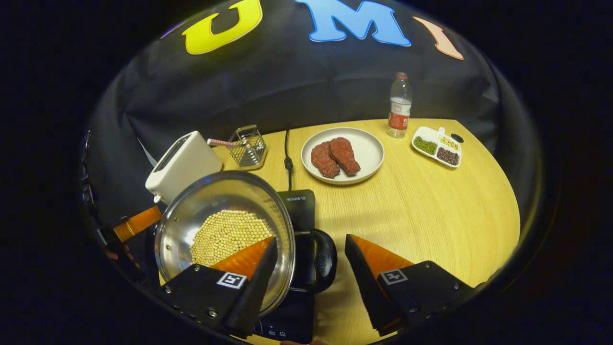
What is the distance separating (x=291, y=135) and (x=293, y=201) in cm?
33.5

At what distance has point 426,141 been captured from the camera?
339mm

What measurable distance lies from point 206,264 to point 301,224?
7.22 inches

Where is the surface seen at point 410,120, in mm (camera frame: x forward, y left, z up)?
(448, -393, 238)

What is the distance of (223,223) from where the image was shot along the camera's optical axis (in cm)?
22.4

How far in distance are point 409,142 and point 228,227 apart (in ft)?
1.675

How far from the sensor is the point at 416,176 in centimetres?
28.9

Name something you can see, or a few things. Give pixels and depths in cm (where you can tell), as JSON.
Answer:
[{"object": "water bottle", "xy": [399, 105]}, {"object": "pot", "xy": [215, 201], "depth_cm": 24.6}, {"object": "round wooden table", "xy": [431, 211], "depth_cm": 22.2}, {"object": "cooktop", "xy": [299, 203], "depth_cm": 24.0}, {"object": "small divided dish", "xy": [437, 146], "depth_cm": 30.7}]

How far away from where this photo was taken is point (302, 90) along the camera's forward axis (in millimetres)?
418

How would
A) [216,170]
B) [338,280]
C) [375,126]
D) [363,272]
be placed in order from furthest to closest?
1. [375,126]
2. [216,170]
3. [338,280]
4. [363,272]

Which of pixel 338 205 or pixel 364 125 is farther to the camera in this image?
pixel 364 125

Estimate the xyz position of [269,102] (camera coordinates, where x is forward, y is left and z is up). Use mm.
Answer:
(445, 124, 278)

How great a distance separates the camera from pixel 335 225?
0.864 ft

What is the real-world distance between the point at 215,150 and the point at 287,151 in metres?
0.353

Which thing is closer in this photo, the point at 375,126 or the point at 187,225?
the point at 187,225

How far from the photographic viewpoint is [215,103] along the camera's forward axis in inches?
16.34

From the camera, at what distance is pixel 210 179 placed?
0.236 m

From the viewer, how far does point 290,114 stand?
0.489m
